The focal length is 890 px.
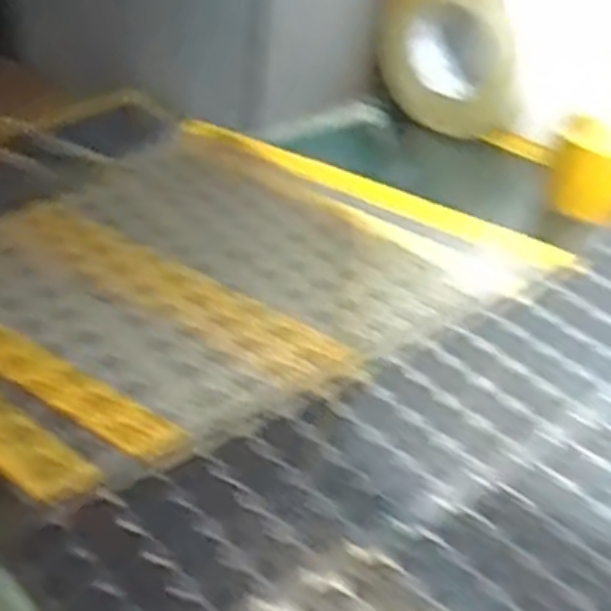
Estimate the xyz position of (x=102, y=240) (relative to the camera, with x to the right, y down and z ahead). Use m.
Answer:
(-0.153, -0.049, 0.669)

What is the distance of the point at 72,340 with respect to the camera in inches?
21.97

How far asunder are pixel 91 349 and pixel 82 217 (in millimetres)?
174

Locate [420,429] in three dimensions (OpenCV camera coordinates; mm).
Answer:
(65, 71, 515)

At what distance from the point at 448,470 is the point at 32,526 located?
8.81 inches

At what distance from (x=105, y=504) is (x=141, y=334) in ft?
0.50

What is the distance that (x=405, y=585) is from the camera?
418mm

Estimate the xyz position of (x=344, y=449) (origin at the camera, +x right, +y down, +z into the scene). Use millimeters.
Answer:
(22, 80, 495)

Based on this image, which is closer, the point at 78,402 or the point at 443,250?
the point at 78,402

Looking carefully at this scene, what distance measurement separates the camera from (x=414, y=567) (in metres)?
0.43

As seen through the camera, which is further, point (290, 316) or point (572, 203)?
point (572, 203)

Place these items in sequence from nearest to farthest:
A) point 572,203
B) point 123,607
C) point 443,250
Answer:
1. point 123,607
2. point 443,250
3. point 572,203

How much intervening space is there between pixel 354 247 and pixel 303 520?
0.29 m

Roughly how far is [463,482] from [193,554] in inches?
6.01

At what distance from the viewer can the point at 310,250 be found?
2.235ft

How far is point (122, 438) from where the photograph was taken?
0.49m

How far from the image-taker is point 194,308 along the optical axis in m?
0.60

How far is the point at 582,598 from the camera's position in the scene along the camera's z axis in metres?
0.43

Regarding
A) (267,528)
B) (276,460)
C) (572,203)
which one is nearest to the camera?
(267,528)

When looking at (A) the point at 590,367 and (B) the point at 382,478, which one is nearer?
(B) the point at 382,478

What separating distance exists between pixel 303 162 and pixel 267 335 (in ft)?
0.95

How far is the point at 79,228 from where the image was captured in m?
0.68

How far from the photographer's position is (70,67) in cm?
137.6
